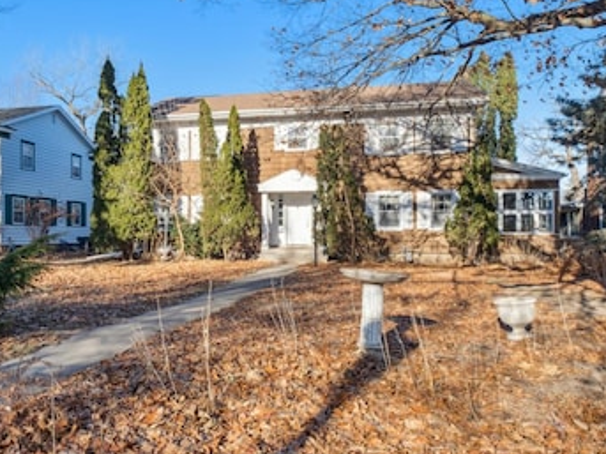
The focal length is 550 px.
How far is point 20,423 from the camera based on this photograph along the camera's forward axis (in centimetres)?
355

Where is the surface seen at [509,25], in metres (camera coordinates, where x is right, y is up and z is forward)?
(2.51, 2.46, 6.99)

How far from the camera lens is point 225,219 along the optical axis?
17915 mm

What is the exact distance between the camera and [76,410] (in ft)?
12.7

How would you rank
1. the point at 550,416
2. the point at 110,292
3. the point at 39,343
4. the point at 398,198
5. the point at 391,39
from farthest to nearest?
the point at 398,198 > the point at 110,292 > the point at 391,39 > the point at 39,343 > the point at 550,416

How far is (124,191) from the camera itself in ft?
61.5

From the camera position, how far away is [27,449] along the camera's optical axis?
325 cm

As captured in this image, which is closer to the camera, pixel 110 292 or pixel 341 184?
pixel 110 292

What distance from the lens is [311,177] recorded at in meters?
18.4

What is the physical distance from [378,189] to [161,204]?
761 centimetres

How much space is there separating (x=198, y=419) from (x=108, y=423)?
2.03 feet

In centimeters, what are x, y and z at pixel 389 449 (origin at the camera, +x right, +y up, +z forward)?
(55, -144, 359)

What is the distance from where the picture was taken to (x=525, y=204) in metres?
17.8

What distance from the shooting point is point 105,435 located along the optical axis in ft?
11.6

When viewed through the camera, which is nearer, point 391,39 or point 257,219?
point 391,39

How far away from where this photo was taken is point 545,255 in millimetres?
17293

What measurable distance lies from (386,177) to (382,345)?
1357 centimetres

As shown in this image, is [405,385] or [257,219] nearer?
[405,385]

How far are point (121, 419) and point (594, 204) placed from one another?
16.5 metres

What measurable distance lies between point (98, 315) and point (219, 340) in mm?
2756

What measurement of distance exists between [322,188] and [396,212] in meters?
3.35

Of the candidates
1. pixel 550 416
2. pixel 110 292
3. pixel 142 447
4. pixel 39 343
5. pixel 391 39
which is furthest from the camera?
pixel 110 292

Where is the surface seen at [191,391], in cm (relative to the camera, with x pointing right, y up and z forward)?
(-90, -131, 435)
